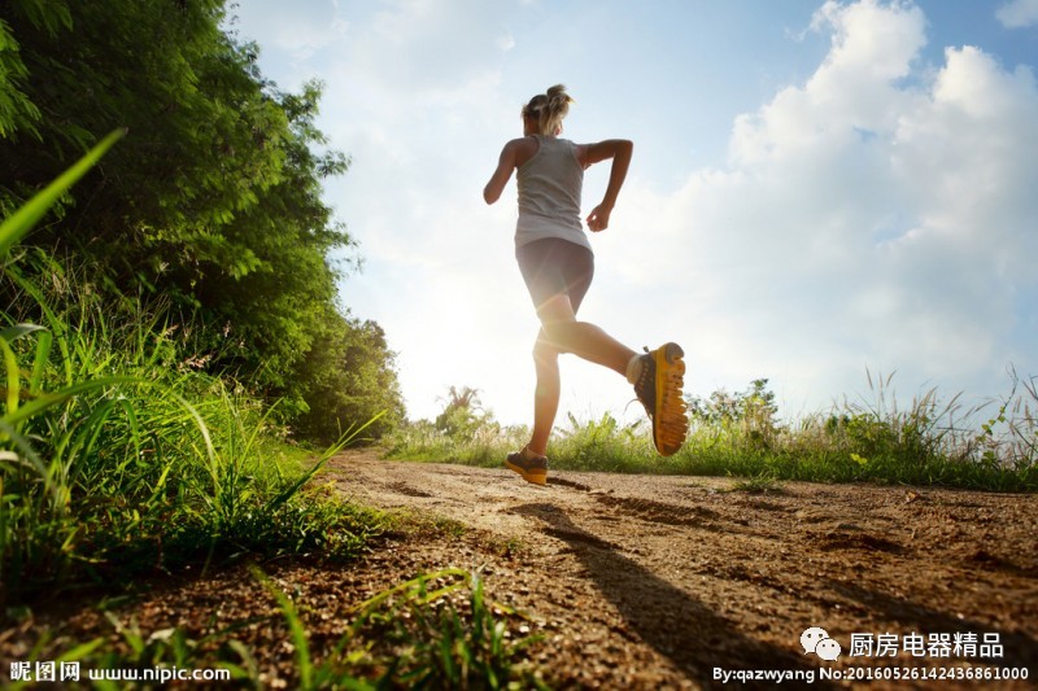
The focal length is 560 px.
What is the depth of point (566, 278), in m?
2.193
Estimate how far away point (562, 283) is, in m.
2.154
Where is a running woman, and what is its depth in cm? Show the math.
Pixel: (572, 275)
Edge pixels: (537, 96), (662, 454)
Apparent size = √((662 − 537)² + (454 − 96)²) = 379 px
Actual size ≈ 148.0 cm
Depth = focal length × actual size ÷ apparent size = 560 × 148.0 ÷ 379 = 218.7 cm
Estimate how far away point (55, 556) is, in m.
0.864
